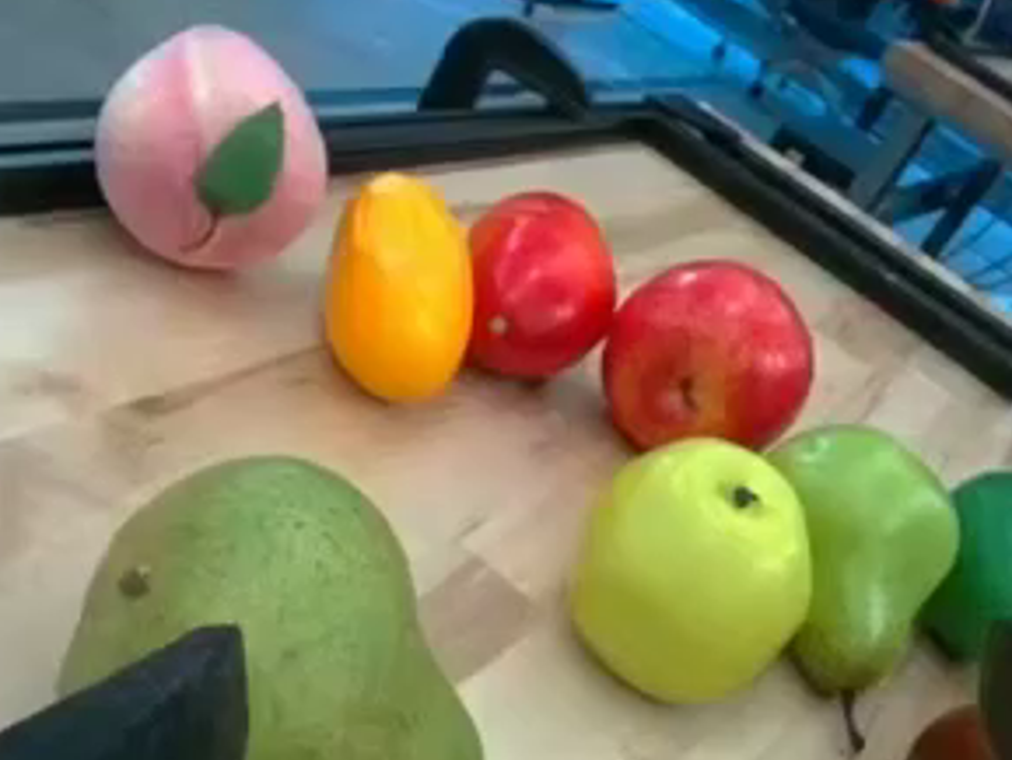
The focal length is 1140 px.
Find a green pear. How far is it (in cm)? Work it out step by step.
Pixel: (870, 488)
Endpoints: (858, 428), (885, 678)
Span in pixels = √((885 - 858)² + (678 - 428)²) = 251 px
Actual span ≈ 8.5 cm
Depth = focal length × actual span / span in pixels = 1140 × 8.5 / 251 = 38.6 cm
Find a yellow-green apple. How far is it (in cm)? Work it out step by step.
Pixel: (691, 590)
Endpoints: (662, 700), (731, 446)
Span in pixels = √((731 - 662)² + (700 - 446)²) = 263 px
Actual span ≈ 7.7 cm
Depth = focal length × actual span / span in pixels = 1140 × 7.7 / 263 = 33.4 cm
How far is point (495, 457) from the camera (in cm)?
40.8
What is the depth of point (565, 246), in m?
0.444
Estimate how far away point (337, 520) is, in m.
0.229
